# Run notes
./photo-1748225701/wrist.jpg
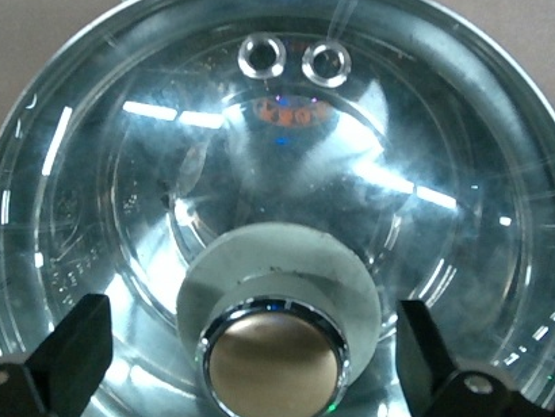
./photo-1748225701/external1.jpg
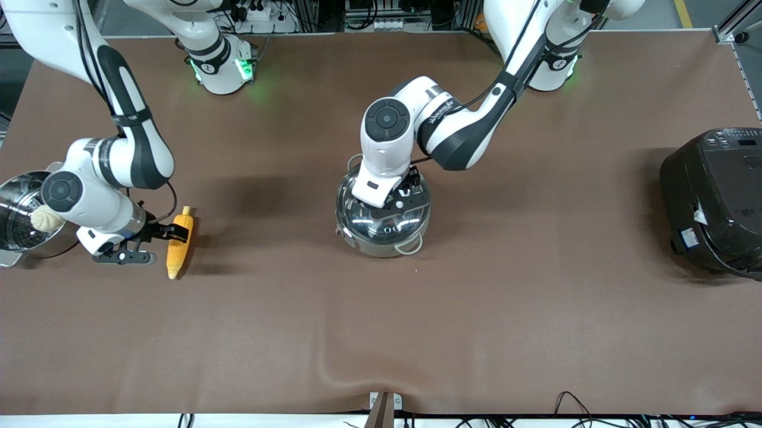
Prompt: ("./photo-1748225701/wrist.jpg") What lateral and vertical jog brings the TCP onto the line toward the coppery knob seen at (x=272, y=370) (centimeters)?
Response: 0.6 centimetres to the right and 0.4 centimetres down

